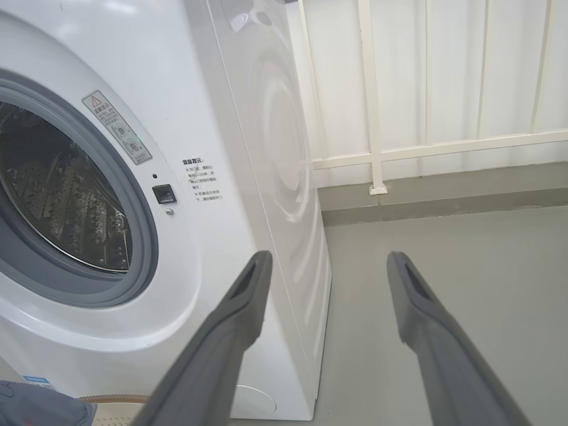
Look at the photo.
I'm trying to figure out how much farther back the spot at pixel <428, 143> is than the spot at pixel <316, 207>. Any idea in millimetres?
approx. 277 mm

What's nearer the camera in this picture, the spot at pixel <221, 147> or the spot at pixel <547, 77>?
the spot at pixel <221, 147>

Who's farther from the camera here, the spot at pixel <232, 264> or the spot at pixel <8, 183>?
the spot at pixel <8, 183>

